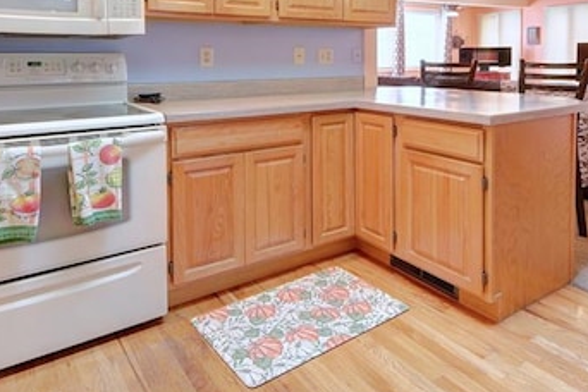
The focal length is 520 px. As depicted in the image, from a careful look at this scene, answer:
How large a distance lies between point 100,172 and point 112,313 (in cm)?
58

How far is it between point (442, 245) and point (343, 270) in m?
0.58

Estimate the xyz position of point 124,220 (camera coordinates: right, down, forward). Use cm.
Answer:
(-65, 9, 201)

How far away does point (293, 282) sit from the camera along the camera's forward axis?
261 cm

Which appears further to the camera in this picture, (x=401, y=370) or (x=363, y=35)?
(x=363, y=35)

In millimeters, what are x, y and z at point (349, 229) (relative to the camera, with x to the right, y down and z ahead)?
(303, 173, 2845)

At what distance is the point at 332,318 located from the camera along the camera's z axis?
2.25m

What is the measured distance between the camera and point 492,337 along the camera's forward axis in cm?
211

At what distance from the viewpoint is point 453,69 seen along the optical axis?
4.51m

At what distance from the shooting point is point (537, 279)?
7.83 ft

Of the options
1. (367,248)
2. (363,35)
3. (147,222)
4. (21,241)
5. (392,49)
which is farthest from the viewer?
(392,49)

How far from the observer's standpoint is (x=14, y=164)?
1.67m

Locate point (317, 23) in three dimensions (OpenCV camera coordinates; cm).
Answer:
(13, -100, 291)

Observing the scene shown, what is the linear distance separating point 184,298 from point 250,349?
50 cm

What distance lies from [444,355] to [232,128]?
4.14 feet

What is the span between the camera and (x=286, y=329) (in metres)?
2.18

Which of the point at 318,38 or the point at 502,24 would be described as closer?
the point at 318,38

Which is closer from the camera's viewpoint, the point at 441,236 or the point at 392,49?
the point at 441,236

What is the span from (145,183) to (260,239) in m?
0.69

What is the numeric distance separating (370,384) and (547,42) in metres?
9.22

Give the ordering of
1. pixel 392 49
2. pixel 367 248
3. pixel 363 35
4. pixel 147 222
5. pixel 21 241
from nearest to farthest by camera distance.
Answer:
pixel 21 241 → pixel 147 222 → pixel 367 248 → pixel 363 35 → pixel 392 49

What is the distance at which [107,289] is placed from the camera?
202cm

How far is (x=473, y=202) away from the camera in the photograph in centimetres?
216
